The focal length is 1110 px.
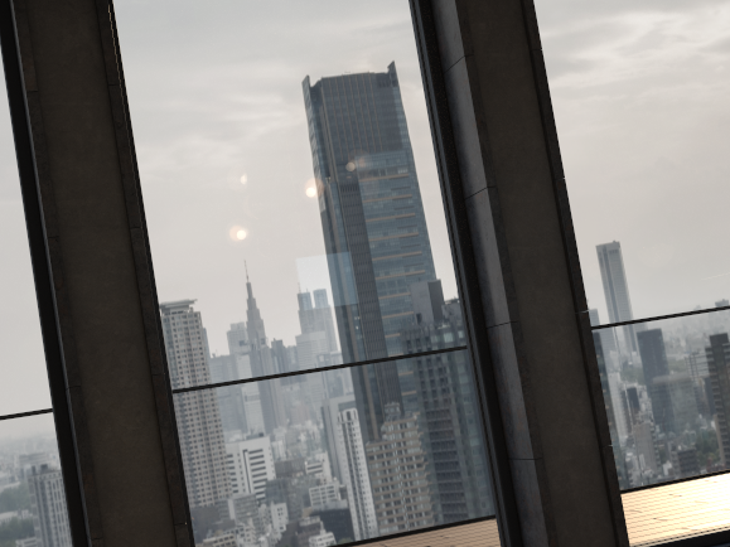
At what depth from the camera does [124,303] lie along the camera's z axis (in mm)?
4432

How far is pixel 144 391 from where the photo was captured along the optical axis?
4.40m

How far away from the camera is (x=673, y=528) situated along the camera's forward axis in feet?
17.5

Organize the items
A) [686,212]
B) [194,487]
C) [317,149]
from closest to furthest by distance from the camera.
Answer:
[194,487], [317,149], [686,212]

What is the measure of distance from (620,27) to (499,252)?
1.48 metres

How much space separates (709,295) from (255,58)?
248 centimetres

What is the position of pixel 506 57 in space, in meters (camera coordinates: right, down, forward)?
(0.63, -0.97, 5.12)

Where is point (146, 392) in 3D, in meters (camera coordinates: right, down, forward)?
(-0.88, 0.48, 4.41)

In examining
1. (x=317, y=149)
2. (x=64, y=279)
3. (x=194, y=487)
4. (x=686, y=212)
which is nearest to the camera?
(x=64, y=279)

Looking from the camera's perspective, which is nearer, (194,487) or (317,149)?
(194,487)

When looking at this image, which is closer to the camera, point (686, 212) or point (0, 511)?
point (0, 511)

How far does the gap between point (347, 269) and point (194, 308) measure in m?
0.72

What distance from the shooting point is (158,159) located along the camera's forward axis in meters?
4.84

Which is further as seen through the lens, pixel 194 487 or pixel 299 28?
pixel 299 28

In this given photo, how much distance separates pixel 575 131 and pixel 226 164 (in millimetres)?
1725

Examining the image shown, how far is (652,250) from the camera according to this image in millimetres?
5520

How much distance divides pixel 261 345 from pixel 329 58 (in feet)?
4.47

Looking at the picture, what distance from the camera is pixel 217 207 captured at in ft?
16.0

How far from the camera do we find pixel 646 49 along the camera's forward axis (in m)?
5.67

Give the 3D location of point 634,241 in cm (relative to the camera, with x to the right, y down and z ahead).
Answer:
(129, -15, 550)

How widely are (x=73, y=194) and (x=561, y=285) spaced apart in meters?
2.17

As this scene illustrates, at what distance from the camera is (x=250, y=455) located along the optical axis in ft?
15.6

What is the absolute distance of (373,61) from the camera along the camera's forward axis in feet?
17.1
